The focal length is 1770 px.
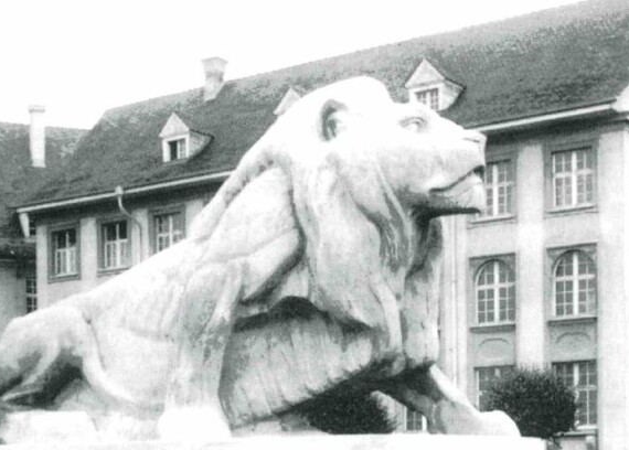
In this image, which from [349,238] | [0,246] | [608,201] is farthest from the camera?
[0,246]

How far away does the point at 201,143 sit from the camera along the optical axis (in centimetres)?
5456

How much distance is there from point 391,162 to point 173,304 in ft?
7.09

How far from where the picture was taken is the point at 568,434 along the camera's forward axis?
142 ft

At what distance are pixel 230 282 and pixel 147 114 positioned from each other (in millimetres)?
48313

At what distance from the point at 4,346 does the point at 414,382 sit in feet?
11.1

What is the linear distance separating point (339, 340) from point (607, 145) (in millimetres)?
32890

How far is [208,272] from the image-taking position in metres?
12.4

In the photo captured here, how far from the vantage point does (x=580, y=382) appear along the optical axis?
44043 mm

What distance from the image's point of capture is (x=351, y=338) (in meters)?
12.1

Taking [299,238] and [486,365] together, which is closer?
[299,238]

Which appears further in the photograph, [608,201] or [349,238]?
[608,201]

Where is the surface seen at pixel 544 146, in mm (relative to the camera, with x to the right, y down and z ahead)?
(5867, -2010, 45251)

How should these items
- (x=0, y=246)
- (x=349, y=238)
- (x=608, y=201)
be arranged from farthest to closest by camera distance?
1. (x=0, y=246)
2. (x=608, y=201)
3. (x=349, y=238)

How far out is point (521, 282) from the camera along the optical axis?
45.4m

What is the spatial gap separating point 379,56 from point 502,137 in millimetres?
7907

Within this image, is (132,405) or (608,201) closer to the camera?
(132,405)

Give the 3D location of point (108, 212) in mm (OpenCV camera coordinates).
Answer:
(-6538, -405, 55969)

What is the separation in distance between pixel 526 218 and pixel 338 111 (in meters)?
33.8

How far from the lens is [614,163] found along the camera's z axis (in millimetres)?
44123

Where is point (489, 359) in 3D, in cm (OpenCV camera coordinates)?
(451, 346, 4559)

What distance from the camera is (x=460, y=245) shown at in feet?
154

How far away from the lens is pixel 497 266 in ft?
152
